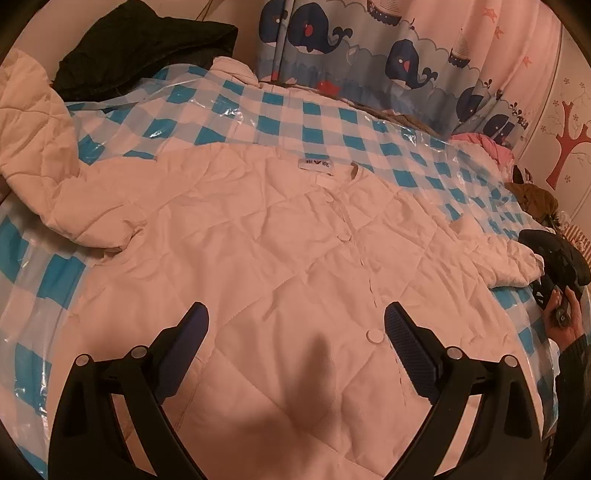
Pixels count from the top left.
[request] I'd like the distance from the camera to the surface at (x=257, y=185). In centimetres, please. Reply in plain English.
[reply] 30.8cm or so.
[request] From the camera, how far is the surface at (x=299, y=368) in centimetres? Reply in plain English.
[reply] About 14.4cm.
[request] What's farther from the viewpoint: the surface at (x=226, y=182) or the surface at (x=113, y=338)? Reply in plain English.
[reply] the surface at (x=226, y=182)
[request] How far away does the surface at (x=217, y=411) sit from the point where this was shot in centimetres? Reply in plain English.
[reply] Estimated at 11.2cm.
[request] i need the depth for the surface at (x=316, y=310)
In centimetres, please. Reply in plain English.
[reply] About 18.1cm from the camera.
[request] What's the z-distance of the surface at (x=327, y=290) from the camera in centimetres? Reply in plain English.
[reply] It's roughly 20.1cm from the lens.
[request] The surface at (x=113, y=338) to the surface at (x=327, y=290), how far in centimetres? Reply in plain English.
[reply] Looks like 18.4cm.
